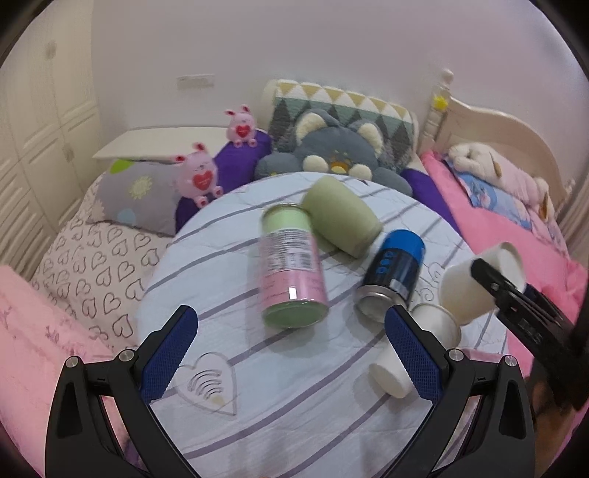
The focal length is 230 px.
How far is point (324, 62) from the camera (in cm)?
79.3
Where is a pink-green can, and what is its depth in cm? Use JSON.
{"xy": [290, 268], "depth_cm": 20.0}
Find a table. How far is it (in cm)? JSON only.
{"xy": [294, 385], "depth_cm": 18.2}
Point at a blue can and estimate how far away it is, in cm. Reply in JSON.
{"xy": [390, 272], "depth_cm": 21.7}
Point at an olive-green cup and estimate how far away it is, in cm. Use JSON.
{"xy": [340, 217], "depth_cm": 27.2}
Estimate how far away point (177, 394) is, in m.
0.158
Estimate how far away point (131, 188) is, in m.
0.781
